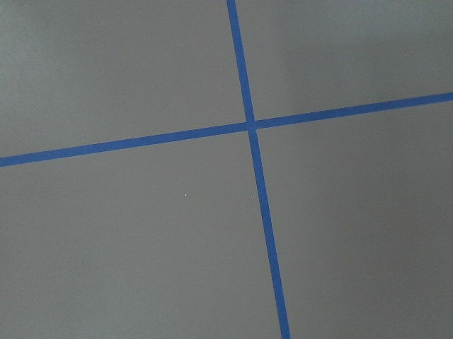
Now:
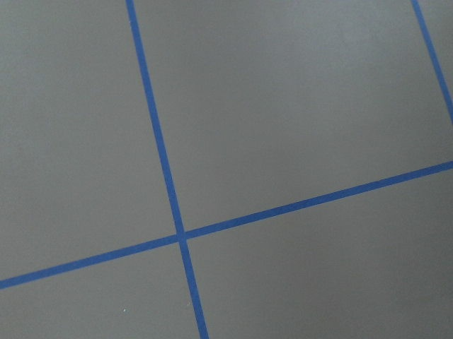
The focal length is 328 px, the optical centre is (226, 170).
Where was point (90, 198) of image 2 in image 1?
[155, 73]
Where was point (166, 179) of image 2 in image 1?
[239, 60]
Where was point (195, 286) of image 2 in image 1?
[261, 178]
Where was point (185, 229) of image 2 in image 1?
[255, 119]
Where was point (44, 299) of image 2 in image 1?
[99, 175]
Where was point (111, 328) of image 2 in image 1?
[169, 213]
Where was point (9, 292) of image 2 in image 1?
[62, 164]
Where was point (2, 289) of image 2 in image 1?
[55, 160]
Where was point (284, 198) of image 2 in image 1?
[366, 96]
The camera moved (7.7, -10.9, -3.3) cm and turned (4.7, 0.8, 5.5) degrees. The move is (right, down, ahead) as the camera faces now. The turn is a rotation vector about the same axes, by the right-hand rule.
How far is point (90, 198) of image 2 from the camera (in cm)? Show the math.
Match in image 1: (155, 73)
Lens distortion: small
Corrected for the turn = (155, 73) rotated by (-4.7, -0.8, -5.5) degrees = (144, 109)
Disparity in y = 109 − 198 = -89 px
Pixels from centre = 109 − 170 = -61 px
Depth = (focal length × move down − pixels from centre × move ahead) ÷ disparity = (328 × (-10.9) − (-61) × (-3.3)) ÷ (-89) = (-3575.2 − 201.3) ÷ (-89) = -3776.5 ÷ (-89) = 42.4 cm
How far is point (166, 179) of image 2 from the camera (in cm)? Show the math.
Match in image 1: (239, 60)
Lens distortion: small
Corrected for the turn = (239, 60) rotated by (-4.7, -0.8, -5.5) degrees = (225, 89)
Disparity in y = 89 − 179 = -90 px
Pixels from centre = 89 − 170 = -81 px
Depth = (focal length × move down − pixels from centre × move ahead) ÷ disparity = (328 × (-10.9) − (-81) × (-3.3)) ÷ (-90) = (-3575.2 − 267.3) ÷ (-90) = -3842.5 ÷ (-90) = 42.7 cm
